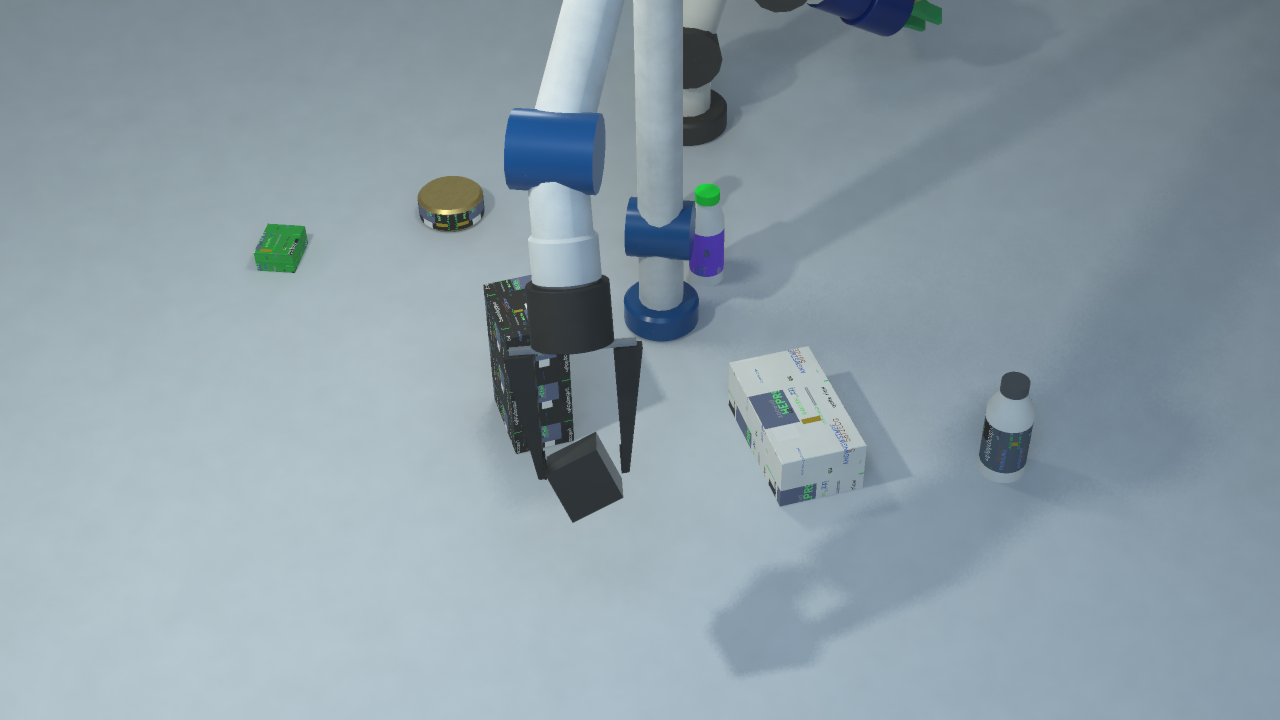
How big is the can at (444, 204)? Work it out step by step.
Actual size ~ 8.3 cm
Edges: (418, 204), (483, 204)
Size in pixels = 483 - 418 = 65 px
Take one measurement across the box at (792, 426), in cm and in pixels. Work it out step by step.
Actual size ~ 11.0 cm
Edges: (750, 448), (841, 402)
Size in pixels = sqrt((841 - 750)**2 + (448 - 402)**2) = 102 px
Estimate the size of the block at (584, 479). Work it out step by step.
Actual size ~ 6.3 cm
Edges: (567, 446), (600, 508)
Size in pixels = sqrt((600 - 567)**2 + (508 - 446)**2) = 70 px
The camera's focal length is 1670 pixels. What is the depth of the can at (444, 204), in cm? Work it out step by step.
Depth = focal length * actual size / size in pixels = 1670 * 8.3 / 65 = 213.2 cm
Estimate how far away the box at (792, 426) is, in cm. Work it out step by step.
Depth = focal length * actual size / size in pixels = 1670 * 11.0 / 102 = 180.1 cm
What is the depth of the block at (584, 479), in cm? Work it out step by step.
Depth = focal length * actual size / size in pixels = 1670 * 6.3 / 70 = 150.3 cm
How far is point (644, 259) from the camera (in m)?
1.94
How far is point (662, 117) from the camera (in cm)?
180.1
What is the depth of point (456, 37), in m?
2.54
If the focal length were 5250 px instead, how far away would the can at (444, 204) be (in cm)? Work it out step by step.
Depth = focal length * actual size / size in pixels = 5250 * 8.3 / 65 = 670.4 cm
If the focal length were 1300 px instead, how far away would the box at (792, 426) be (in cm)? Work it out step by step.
Depth = focal length * actual size / size in pixels = 1300 * 11.0 / 102 = 140.2 cm
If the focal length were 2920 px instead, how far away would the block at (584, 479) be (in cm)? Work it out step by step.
Depth = focal length * actual size / size in pixels = 2920 * 6.3 / 70 = 262.8 cm
